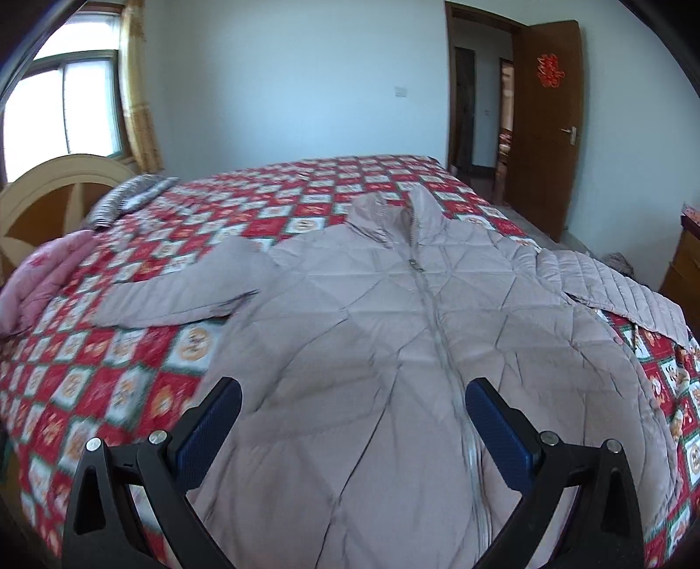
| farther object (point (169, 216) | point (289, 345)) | point (169, 216) |
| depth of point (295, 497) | 14.4 cm |
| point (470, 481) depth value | 14.7 cm |
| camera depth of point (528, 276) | 33.6 cm |
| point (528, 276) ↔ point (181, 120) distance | 253.9 cm |
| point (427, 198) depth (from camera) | 41.8 cm |
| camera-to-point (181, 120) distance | 152.0 cm |
